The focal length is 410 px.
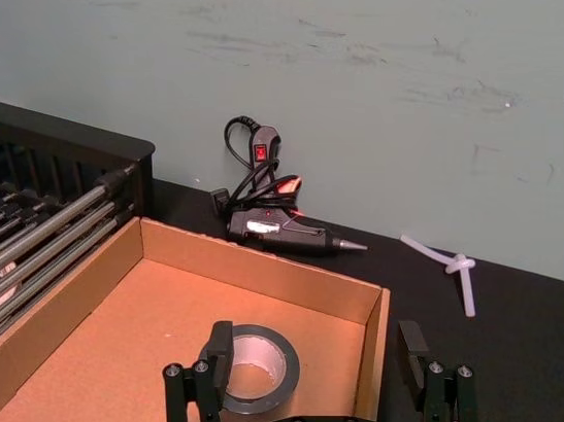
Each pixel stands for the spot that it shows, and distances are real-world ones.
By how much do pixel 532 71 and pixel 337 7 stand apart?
152 mm

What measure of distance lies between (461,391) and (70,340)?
0.779ft

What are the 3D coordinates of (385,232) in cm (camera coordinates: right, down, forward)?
(10.2, 2.1, 39.8)

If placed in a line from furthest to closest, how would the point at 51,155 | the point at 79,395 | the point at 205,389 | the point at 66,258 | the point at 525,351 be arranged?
the point at 51,155 → the point at 525,351 → the point at 66,258 → the point at 79,395 → the point at 205,389

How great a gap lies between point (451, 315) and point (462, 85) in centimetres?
18.2

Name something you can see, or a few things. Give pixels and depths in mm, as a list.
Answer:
- roll [253, 365]: 264 mm

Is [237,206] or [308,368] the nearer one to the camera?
[308,368]

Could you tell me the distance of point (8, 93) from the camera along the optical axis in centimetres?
45.5

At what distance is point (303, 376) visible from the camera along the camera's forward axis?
262 millimetres

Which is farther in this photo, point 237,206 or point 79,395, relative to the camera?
point 237,206

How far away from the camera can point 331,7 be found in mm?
308

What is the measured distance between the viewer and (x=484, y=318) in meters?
0.32

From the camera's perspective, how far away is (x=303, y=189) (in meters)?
0.40

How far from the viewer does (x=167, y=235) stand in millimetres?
320

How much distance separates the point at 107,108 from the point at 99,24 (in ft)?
0.27

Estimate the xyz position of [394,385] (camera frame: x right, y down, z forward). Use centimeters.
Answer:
(7.4, 11.6, 26.4)

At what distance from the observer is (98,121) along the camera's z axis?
0.44m

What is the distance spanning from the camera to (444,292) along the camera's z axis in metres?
0.34
